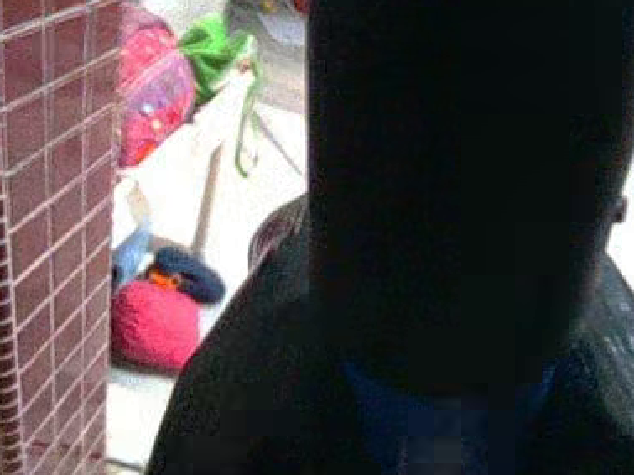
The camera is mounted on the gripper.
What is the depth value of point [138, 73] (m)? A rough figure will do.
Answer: 0.82
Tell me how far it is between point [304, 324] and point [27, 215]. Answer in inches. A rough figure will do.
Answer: 20
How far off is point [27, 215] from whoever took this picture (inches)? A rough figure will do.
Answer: 21
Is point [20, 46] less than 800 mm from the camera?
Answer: yes
